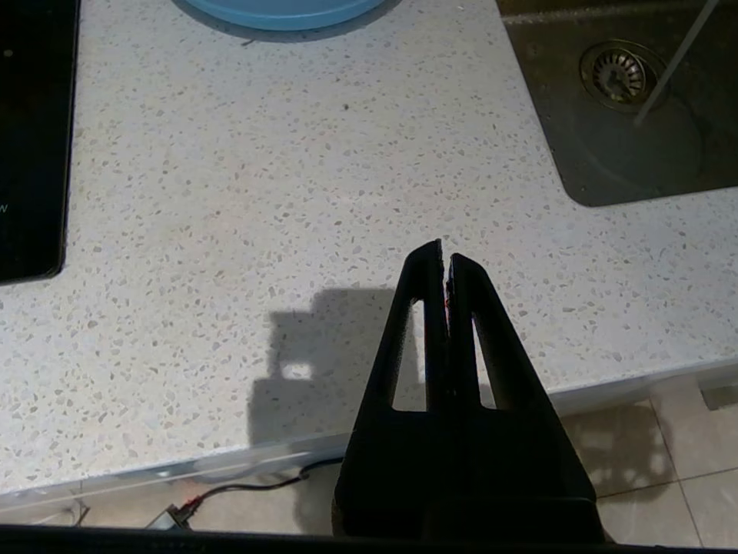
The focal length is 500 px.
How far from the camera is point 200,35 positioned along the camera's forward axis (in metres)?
0.32

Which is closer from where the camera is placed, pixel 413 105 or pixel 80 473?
pixel 80 473

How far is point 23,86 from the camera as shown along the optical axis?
0.979ft

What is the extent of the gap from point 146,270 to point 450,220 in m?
0.16

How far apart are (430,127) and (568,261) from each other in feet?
0.37

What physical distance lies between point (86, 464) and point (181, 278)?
9.5 centimetres

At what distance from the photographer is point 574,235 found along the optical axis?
0.28m

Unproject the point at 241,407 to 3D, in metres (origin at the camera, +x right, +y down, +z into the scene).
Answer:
(-0.060, 0.062, 0.236)

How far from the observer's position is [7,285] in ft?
0.84

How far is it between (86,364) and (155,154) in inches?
4.74

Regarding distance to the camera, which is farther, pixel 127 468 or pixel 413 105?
pixel 413 105

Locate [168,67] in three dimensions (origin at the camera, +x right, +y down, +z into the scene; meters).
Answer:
(-0.122, -0.128, 0.311)

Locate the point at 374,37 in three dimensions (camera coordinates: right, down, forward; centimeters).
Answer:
(0.4, -15.7, 33.0)

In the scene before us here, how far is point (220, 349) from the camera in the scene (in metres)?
0.25

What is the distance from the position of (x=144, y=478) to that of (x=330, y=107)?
8.82 inches

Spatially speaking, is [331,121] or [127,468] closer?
[127,468]

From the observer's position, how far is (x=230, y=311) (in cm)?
25.4

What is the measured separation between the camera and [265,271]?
262 millimetres

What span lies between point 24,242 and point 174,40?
0.15m

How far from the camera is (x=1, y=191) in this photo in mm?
272

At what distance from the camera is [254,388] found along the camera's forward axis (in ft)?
0.79
